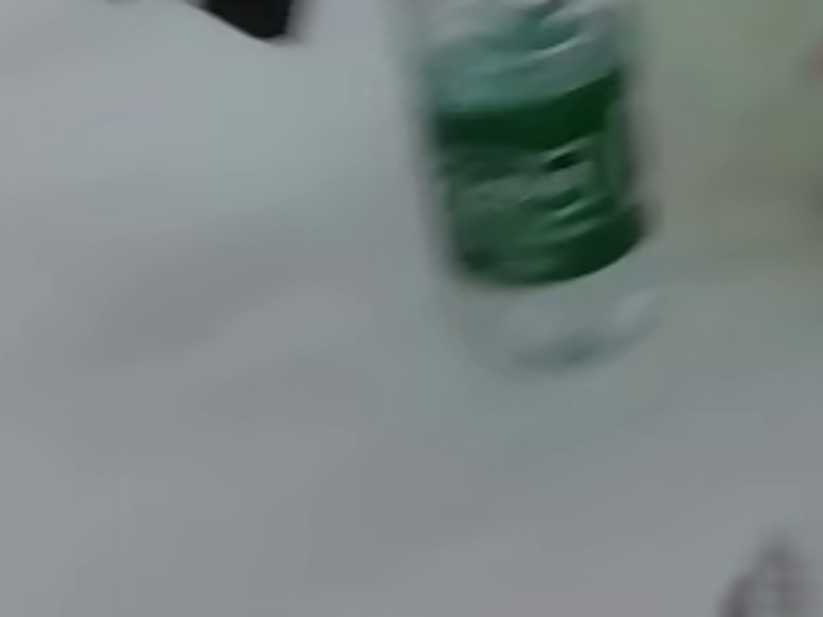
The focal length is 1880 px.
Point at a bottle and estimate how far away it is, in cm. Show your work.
Position in the image: (525, 54)
Edges: (412, 27), (626, 6)
Size in pixels = √((626 − 412)² + (27 − 6)²) = 215 px
Real size ≈ 5.4 cm
Depth = focal length × real size ÷ size in pixels = 1880 × 5.4 ÷ 215 = 47.2 cm
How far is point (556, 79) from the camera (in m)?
0.46
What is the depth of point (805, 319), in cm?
51.0
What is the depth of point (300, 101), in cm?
67.3
